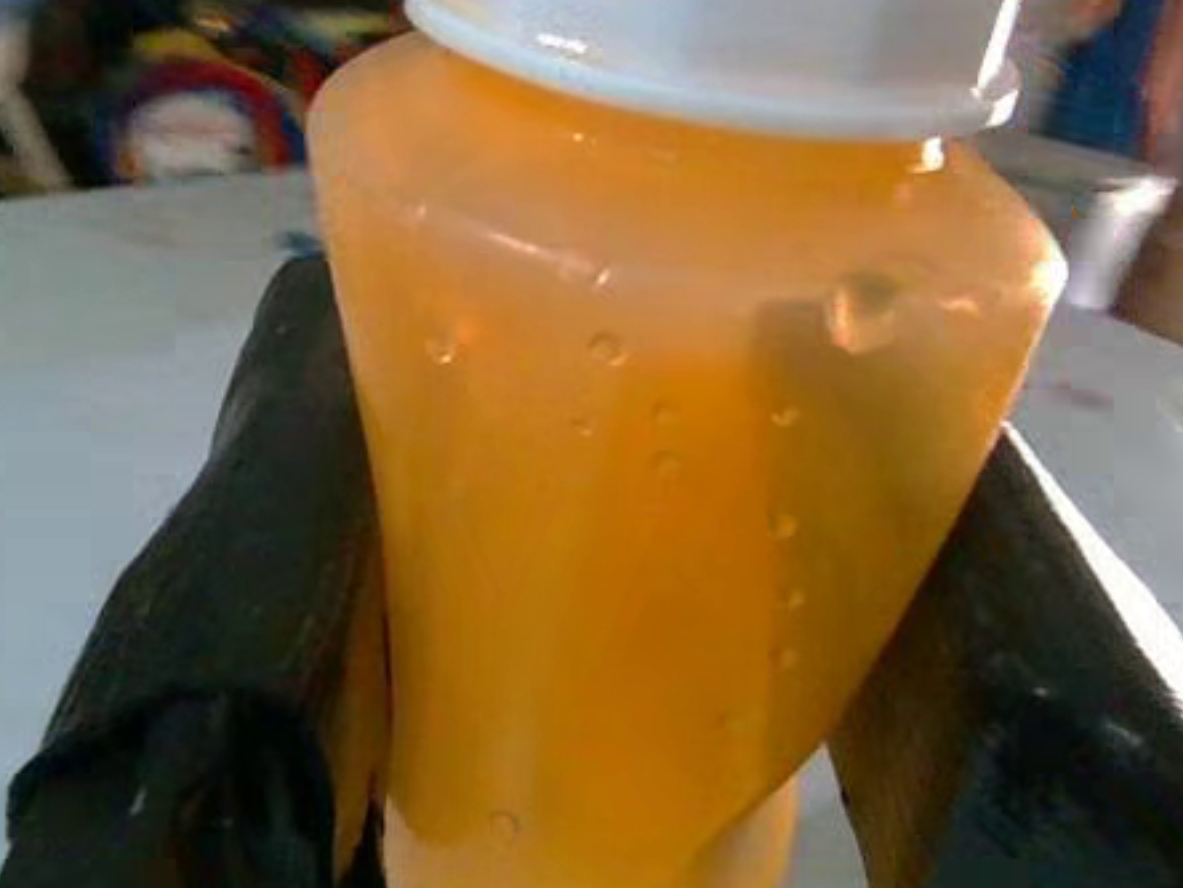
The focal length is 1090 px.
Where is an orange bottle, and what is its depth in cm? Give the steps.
Pixel: (638, 489)
Edge pixels: (347, 332), (1061, 278)
Apparent span = √((1061 − 347)² + (332 − 278)²) = 716 px
Real span ≈ 4.1 cm
Distance from the camera = focal length × real span ÷ apparent span = 1090 × 4.1 ÷ 716 = 6.2 cm
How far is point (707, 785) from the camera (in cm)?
6.9
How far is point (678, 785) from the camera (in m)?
0.069
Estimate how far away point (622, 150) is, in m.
0.058
